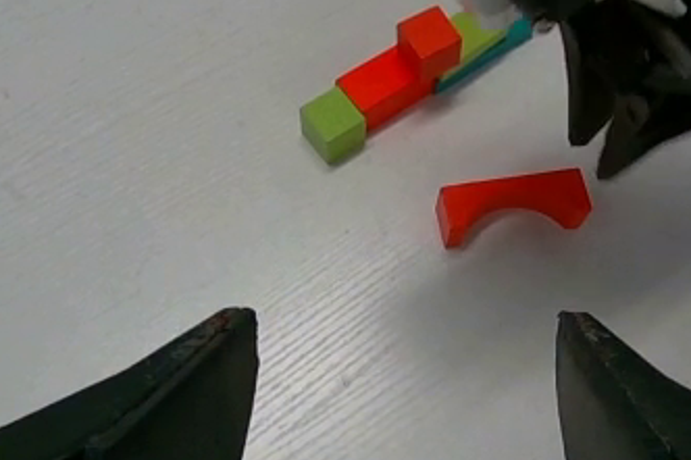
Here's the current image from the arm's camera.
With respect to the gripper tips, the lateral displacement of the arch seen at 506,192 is 4.2 cm right.
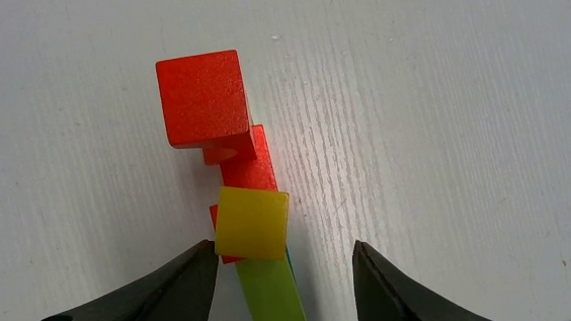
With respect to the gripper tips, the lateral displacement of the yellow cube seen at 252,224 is 1.1 cm left.
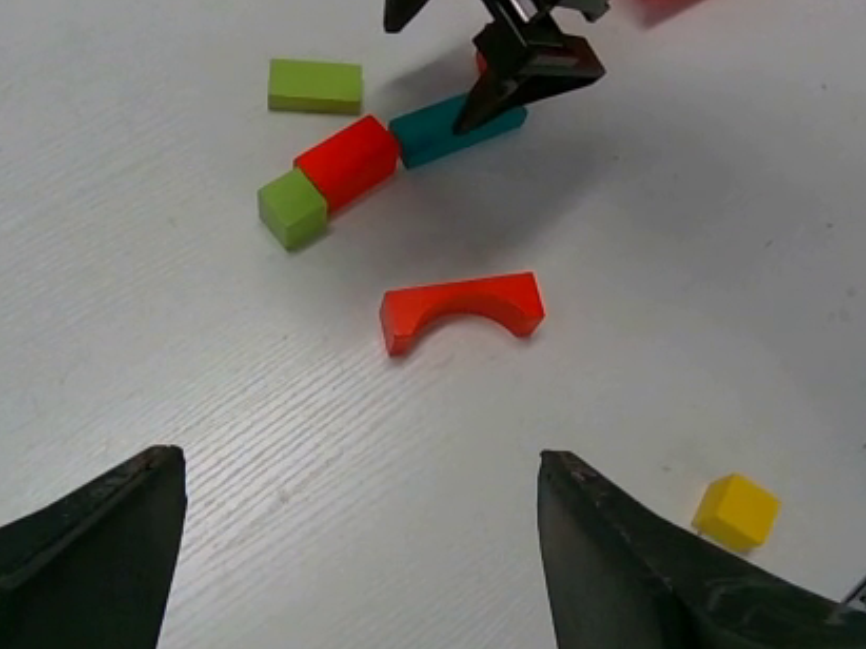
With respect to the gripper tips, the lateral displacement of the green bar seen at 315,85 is 3.5 cm left.
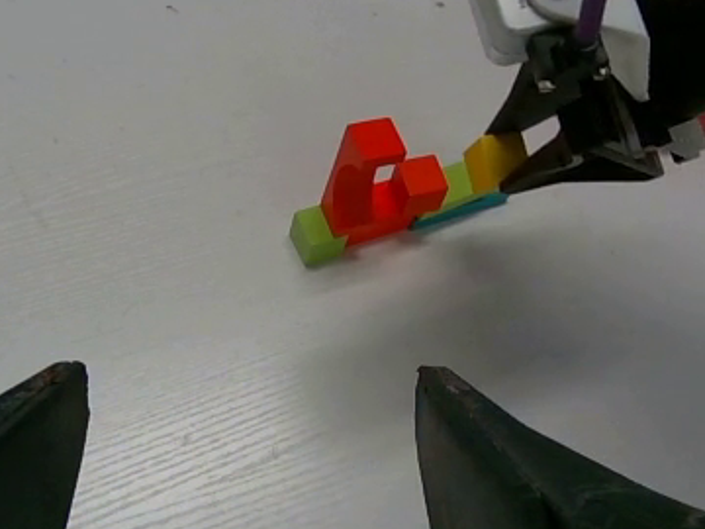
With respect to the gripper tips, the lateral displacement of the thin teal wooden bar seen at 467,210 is 12.8 cm right.
